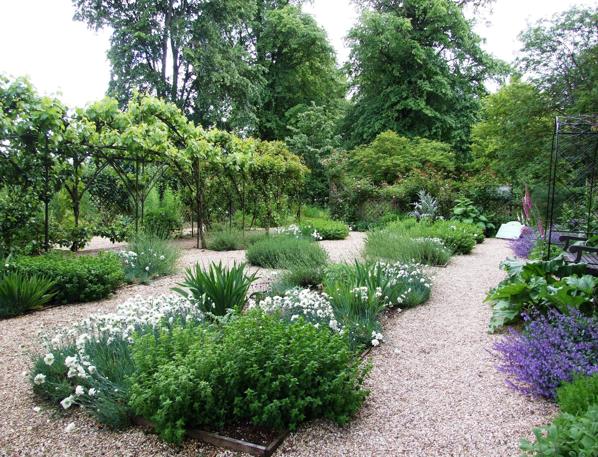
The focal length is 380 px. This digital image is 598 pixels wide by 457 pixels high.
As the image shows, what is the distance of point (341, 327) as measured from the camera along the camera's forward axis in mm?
3064

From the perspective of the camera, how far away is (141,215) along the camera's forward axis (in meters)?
9.48

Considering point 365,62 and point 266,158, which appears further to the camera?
point 365,62

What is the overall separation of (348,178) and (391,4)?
34.0 feet

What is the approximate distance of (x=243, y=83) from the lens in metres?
17.4

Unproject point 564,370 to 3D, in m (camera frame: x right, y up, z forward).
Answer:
(1.65, -0.88, 2.33)

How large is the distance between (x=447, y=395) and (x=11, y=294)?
4.32 meters

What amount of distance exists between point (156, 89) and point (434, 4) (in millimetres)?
12841

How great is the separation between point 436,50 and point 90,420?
20.2 meters

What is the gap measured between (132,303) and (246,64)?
17.3 m

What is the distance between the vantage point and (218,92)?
56.4 feet

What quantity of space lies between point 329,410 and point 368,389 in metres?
0.38

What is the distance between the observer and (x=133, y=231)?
6.79m

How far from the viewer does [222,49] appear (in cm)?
1747

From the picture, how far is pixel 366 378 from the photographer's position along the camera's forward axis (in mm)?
2562

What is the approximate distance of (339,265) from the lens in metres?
4.89

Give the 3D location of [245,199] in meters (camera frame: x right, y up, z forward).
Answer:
(-1.42, 0.75, 9.91)

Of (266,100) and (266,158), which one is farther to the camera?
(266,100)

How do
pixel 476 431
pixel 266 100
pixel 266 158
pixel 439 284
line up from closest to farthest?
pixel 476 431 < pixel 439 284 < pixel 266 158 < pixel 266 100

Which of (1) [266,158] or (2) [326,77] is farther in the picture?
(2) [326,77]

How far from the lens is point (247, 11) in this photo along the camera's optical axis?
17703 mm

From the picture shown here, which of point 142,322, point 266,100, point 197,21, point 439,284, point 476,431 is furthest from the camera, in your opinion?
point 266,100

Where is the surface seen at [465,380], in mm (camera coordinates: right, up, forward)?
(1162, -1061, 2623)
